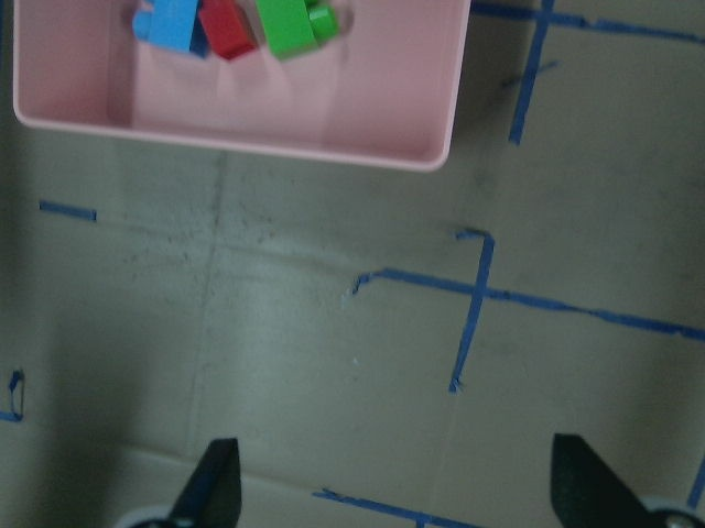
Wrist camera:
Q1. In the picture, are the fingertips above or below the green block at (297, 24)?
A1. below

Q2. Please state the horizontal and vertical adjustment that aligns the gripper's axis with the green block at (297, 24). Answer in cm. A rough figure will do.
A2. left: 6 centimetres; up: 22 centimetres

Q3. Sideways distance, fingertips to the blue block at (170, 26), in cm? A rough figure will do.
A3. left: 16 centimetres

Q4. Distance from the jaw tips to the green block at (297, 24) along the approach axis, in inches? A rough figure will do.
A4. 11 inches

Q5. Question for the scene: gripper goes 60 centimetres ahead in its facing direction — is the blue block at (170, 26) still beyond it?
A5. no

